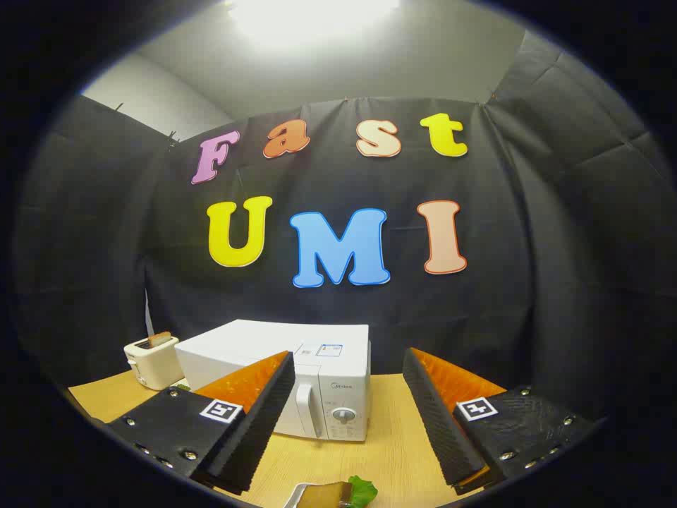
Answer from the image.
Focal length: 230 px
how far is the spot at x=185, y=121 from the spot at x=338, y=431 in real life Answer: about 239.1 cm
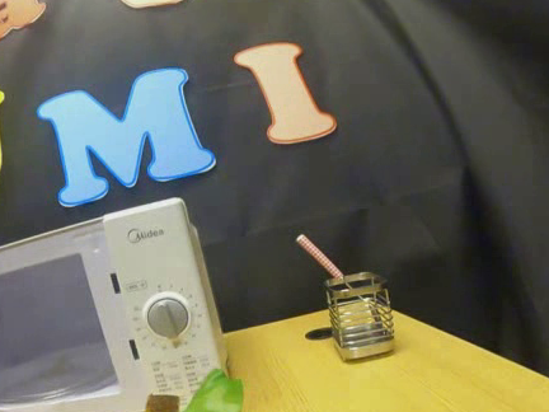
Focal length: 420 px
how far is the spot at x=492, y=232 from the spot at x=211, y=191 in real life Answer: about 57.8 cm
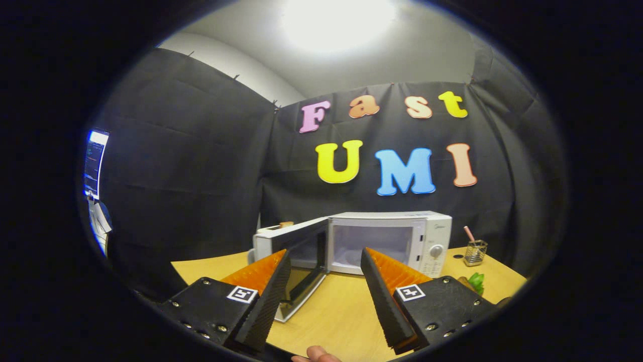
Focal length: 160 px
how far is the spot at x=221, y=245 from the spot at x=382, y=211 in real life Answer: about 103.9 cm
